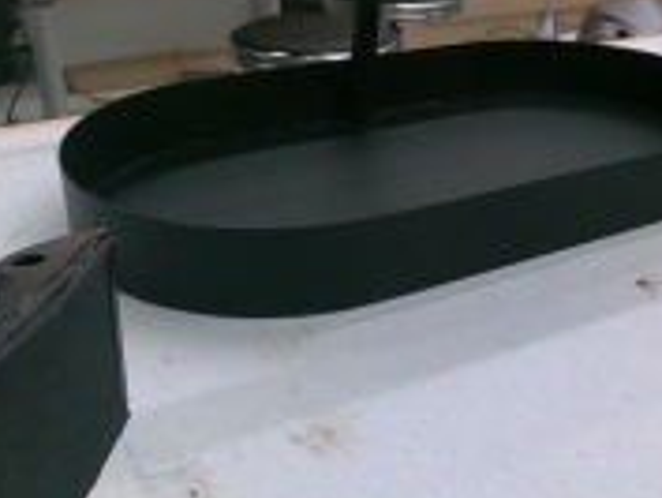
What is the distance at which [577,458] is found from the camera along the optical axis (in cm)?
19.6

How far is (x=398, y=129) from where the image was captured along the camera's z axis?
1.318 ft

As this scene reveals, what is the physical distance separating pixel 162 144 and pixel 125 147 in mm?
19

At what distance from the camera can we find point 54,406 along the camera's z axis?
8.2cm

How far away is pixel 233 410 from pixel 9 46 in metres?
2.633

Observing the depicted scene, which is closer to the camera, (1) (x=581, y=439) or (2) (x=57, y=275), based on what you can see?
(2) (x=57, y=275)

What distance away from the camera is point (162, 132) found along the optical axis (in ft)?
1.167

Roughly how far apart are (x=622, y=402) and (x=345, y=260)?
0.087 meters

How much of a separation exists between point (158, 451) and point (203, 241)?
65 millimetres

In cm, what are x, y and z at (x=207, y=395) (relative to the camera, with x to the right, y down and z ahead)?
(-3.3, 3.9, 21.8)

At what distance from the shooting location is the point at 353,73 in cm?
38.1

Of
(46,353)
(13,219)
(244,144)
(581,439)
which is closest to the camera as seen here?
(46,353)

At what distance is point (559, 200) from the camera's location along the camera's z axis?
0.272 meters

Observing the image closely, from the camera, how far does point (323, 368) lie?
0.228 metres

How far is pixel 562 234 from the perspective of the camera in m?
0.282

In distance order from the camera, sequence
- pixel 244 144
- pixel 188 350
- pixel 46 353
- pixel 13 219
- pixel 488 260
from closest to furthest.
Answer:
pixel 46 353
pixel 188 350
pixel 488 260
pixel 13 219
pixel 244 144

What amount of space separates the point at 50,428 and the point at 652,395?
181 millimetres

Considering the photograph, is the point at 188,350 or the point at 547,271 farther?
the point at 547,271

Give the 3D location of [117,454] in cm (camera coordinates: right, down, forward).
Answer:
(-5.1, 4.9, 19.7)

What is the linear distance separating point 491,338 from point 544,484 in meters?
0.062

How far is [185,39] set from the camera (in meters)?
1.975

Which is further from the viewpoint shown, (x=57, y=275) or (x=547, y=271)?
(x=547, y=271)

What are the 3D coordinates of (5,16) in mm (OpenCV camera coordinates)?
(-1004, -718, 2521)
